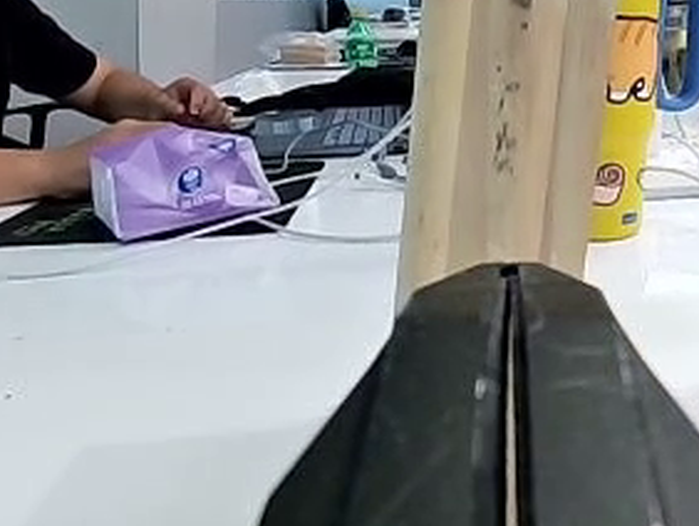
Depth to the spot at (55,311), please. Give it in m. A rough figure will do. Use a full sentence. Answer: The distance between the lens and the spot at (55,311) is 0.49 meters.
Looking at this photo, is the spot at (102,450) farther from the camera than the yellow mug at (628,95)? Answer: no
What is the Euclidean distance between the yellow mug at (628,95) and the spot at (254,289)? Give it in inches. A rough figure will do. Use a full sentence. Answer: The 3D distance between the yellow mug at (628,95) and the spot at (254,289) comes to 11 inches.
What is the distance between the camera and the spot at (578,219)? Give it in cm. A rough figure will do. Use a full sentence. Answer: From the viewpoint of this photo, the spot at (578,219) is 17 centimeters away.
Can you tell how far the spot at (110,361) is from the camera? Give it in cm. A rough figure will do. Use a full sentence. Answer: The camera is separated from the spot at (110,361) by 41 centimeters.
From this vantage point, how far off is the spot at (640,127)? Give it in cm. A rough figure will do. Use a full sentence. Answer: The distance from the camera to the spot at (640,127) is 50 centimeters.
